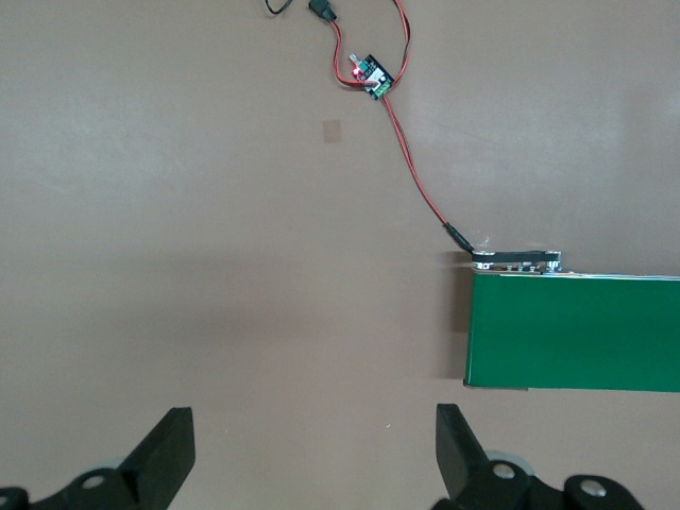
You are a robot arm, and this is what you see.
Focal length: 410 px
In this picture, how far from the camera is the surface at x=643, y=265?
Answer:
56.9 cm
Along the viewing direction, how far away is the surface at x=361, y=201?
Answer:
57.0 cm
From where this photo was taken, how far away is the surface at x=56, y=460?
Answer:
64.6 cm
how far away is the surface at x=56, y=460 from the surface at x=643, y=265
Answer:
92.8 cm
At what distance from the camera does the surface at x=249, y=278 appear?
Answer:
59.1 cm
the camera and the surface at x=253, y=423 more than 100 cm apart? Yes or no?
Answer:
No
Please tell me the depth of the surface at x=83, y=236 as seen from the camera.
Answer:
58.9 cm
